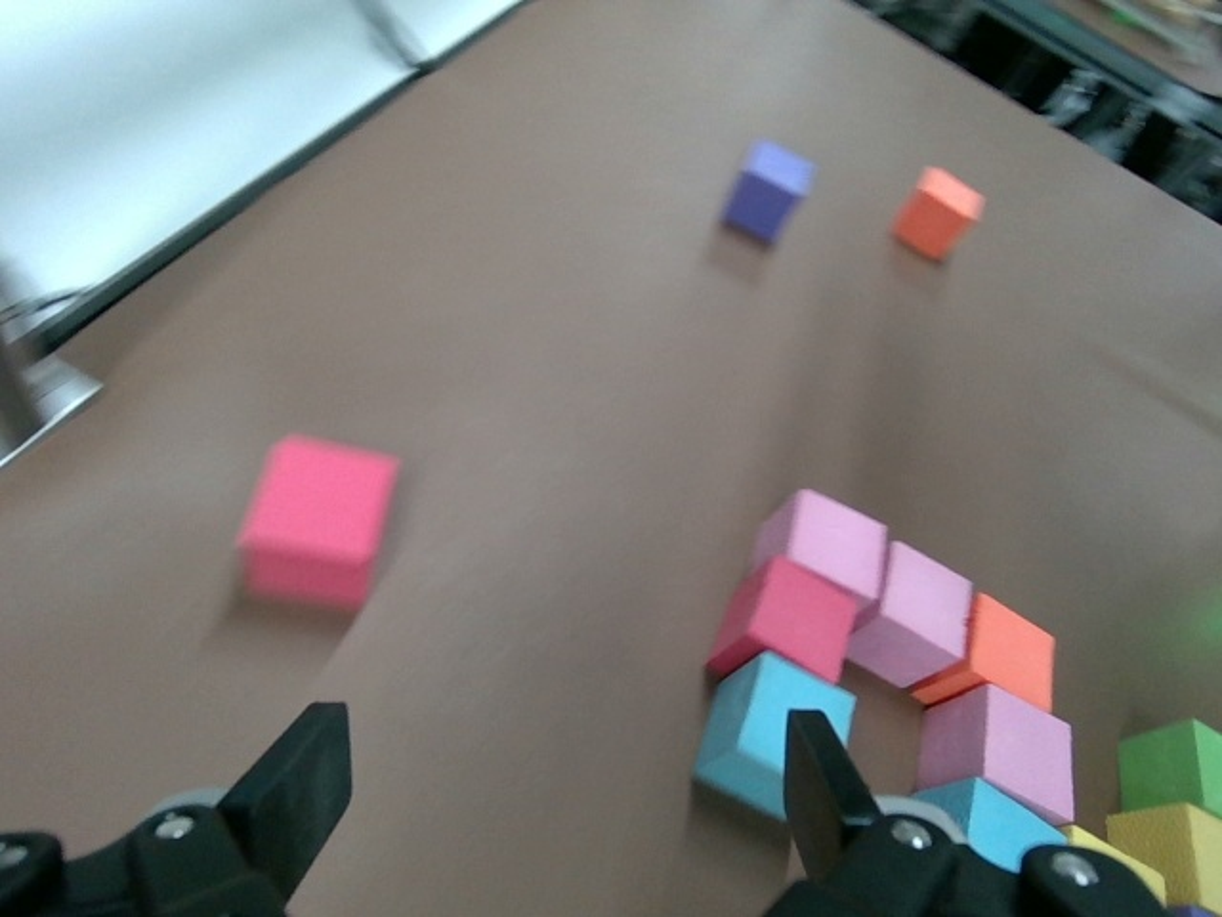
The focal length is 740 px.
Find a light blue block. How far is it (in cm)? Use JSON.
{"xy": [739, 763], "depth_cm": 39.0}
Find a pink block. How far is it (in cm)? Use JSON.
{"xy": [316, 516], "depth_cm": 36.7}
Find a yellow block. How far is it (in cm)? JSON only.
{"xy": [1177, 839], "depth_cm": 44.9}
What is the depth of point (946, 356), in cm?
72.7
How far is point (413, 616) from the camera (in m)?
0.42
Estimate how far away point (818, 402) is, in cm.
62.9
